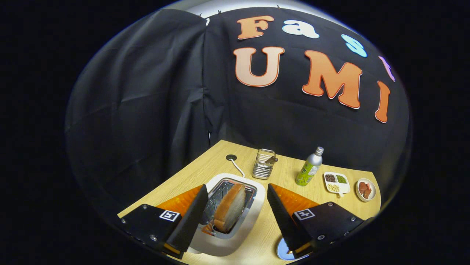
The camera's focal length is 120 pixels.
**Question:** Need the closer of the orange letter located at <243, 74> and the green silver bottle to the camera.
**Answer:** green silver bottle

